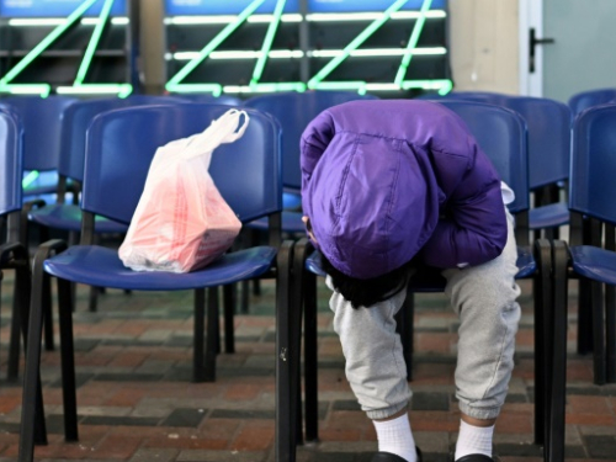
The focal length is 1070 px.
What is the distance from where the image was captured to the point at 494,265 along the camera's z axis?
2.23 meters

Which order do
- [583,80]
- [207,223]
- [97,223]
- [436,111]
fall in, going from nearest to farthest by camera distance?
[436,111] < [207,223] < [97,223] < [583,80]

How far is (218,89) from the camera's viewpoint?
6.54 metres

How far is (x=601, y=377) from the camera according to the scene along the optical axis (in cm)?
306

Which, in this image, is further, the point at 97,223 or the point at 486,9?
the point at 486,9

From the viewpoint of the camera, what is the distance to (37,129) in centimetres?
450

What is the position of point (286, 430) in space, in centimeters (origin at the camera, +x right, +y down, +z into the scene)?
(-5, 42, 226)

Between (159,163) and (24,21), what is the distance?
178 inches

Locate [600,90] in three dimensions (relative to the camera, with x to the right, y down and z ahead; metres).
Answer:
(1.26, -0.61, 4.58)

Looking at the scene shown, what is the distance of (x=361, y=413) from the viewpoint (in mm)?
2858

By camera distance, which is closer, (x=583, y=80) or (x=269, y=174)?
(x=269, y=174)

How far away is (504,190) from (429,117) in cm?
43

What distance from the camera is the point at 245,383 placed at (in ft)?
10.4

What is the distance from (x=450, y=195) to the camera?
6.93 feet

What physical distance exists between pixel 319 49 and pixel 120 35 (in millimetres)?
1272

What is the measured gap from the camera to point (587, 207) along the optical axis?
2.68 m

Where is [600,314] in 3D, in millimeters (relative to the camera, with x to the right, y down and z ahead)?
(837, 240, 3033)

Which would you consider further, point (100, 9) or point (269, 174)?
point (100, 9)

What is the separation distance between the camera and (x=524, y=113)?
3.80 m

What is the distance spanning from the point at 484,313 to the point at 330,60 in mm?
4532

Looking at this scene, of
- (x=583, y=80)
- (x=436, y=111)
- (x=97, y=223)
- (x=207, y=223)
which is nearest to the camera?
(x=436, y=111)

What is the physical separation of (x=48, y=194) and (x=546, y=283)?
2.73m

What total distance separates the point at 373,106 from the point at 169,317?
228cm
